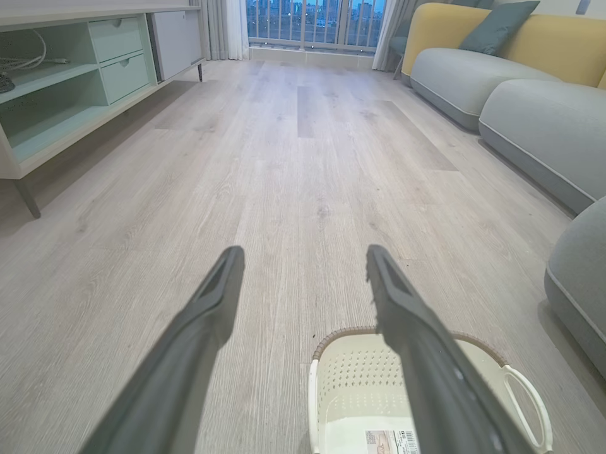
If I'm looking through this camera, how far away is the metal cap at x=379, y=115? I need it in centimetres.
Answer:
no metal cap visible
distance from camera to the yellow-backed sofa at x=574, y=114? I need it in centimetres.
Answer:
around 110 cm
